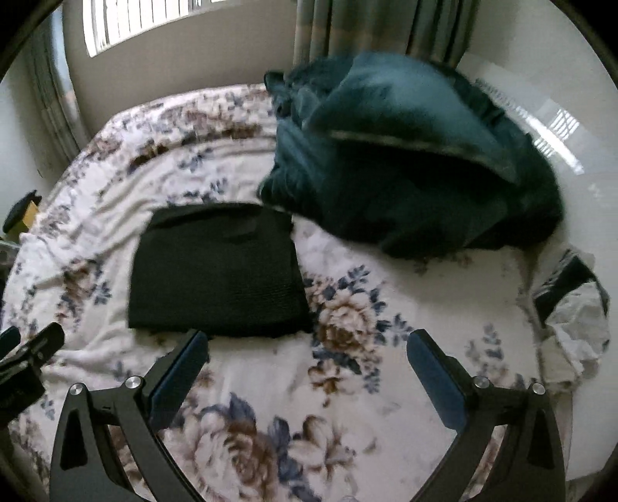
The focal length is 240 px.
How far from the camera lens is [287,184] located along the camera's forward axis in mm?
366

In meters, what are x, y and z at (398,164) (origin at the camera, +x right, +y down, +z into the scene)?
(0.119, -0.129, 0.276)

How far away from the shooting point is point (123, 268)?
1.000ft

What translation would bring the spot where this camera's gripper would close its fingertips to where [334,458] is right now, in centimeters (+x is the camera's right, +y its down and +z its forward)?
(2.9, 18.2, 6.6)

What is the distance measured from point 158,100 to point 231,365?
1.021 m

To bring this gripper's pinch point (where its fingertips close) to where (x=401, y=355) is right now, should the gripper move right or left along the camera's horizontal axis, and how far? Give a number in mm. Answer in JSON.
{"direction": "right", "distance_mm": 120}

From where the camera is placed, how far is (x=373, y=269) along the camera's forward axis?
0.340 meters

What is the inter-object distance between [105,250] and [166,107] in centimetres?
61.4

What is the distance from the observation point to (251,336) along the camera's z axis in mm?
272

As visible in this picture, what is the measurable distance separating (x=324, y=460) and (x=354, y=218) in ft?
1.018

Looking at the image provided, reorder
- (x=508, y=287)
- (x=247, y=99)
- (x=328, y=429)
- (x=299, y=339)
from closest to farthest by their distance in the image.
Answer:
(x=328, y=429) < (x=299, y=339) < (x=508, y=287) < (x=247, y=99)

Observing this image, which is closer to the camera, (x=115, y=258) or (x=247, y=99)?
(x=115, y=258)

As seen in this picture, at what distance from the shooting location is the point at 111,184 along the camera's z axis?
390 millimetres

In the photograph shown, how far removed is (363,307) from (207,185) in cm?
34.9

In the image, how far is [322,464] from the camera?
19.2cm

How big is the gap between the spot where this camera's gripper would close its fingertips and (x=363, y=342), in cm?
17.8

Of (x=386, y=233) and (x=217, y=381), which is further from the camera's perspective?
(x=386, y=233)

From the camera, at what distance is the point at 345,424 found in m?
0.222

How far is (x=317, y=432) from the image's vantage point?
21.6cm

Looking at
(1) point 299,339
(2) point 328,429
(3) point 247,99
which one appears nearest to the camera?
(2) point 328,429

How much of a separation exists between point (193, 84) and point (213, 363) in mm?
1338

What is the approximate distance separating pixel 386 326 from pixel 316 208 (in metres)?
0.198

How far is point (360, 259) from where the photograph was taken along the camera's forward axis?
0.348 metres

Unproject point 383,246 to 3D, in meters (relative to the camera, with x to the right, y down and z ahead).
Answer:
(0.101, -0.021, 0.305)

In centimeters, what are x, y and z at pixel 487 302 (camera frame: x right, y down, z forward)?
(31.8, 7.0, 32.6)

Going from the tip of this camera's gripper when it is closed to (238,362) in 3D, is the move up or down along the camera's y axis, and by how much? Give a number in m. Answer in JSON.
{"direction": "down", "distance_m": 0.082}
